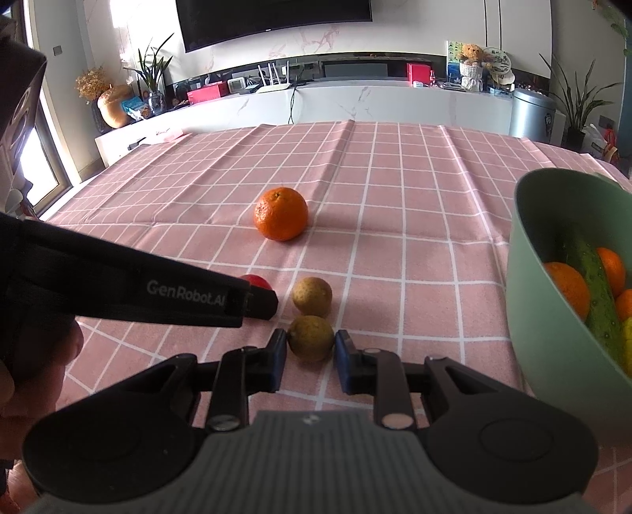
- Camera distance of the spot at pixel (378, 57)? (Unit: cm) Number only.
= 144.9
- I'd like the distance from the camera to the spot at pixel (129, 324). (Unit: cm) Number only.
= 19.7
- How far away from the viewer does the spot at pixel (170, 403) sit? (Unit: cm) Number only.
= 6.0
